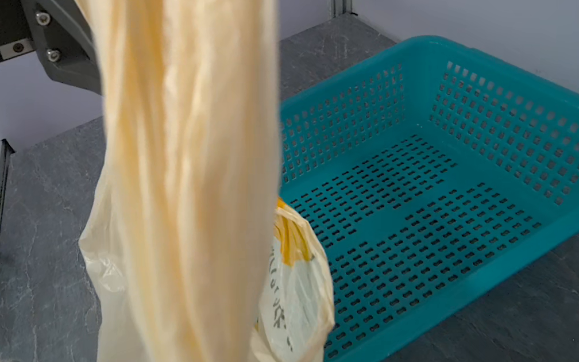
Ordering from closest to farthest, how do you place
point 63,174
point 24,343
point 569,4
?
point 24,343
point 569,4
point 63,174

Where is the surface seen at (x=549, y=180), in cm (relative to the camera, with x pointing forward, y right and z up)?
(44.5, 25.1, 0.3)

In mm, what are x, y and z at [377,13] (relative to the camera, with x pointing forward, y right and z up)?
(757, 156, 297)

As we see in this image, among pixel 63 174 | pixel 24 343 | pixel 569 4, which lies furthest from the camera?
pixel 63 174

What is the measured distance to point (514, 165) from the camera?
469 mm

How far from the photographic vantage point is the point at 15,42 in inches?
7.32

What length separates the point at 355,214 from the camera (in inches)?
18.83

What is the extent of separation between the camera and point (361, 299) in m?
0.408

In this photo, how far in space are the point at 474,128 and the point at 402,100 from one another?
8.8cm

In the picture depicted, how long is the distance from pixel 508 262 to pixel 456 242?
0.136 metres

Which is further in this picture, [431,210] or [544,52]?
[544,52]

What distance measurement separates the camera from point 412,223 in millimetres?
462

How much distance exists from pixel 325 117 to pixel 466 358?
0.262 m

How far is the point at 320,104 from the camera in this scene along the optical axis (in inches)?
18.58

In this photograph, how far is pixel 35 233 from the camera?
1.644 feet

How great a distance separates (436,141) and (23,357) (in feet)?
1.790

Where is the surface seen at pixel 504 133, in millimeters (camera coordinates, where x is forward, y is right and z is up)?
(472, 225, 51)

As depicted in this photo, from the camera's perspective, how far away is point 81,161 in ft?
1.943

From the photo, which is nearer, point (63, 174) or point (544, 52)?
point (544, 52)

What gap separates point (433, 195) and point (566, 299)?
0.460 feet

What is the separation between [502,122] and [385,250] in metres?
0.180

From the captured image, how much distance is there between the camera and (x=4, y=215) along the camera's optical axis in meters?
0.528
